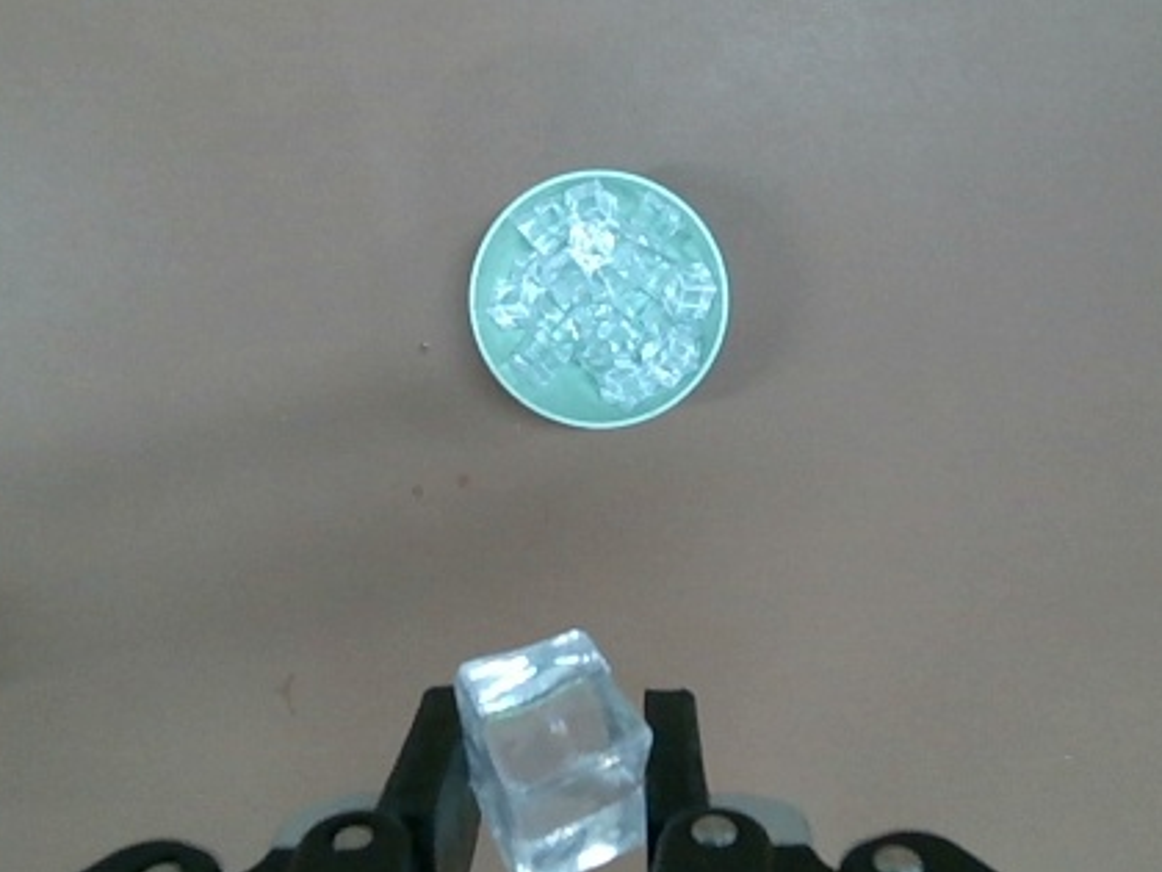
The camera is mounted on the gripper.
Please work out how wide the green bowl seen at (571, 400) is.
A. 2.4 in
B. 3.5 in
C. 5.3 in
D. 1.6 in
C
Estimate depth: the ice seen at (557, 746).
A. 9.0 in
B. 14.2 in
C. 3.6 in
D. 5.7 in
D
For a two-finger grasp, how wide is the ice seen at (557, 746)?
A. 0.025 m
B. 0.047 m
A
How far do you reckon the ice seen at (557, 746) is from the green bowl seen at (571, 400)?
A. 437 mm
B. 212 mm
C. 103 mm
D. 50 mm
A
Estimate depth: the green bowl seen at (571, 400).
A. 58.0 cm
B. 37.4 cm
A
